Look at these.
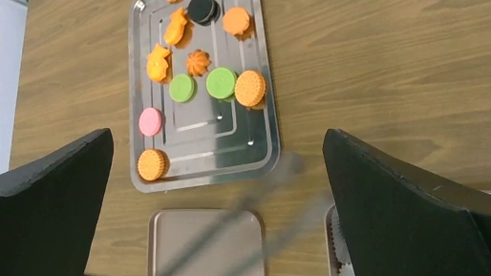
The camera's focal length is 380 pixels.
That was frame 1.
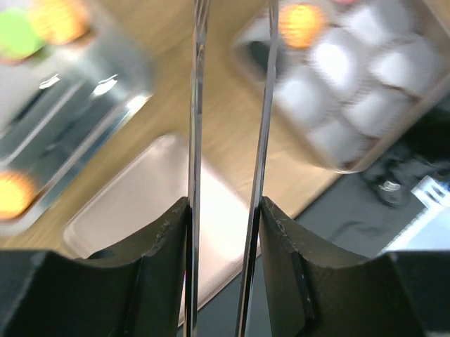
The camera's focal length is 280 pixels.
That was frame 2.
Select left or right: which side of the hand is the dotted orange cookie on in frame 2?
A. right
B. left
A
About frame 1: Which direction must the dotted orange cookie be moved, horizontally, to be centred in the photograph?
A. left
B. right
B
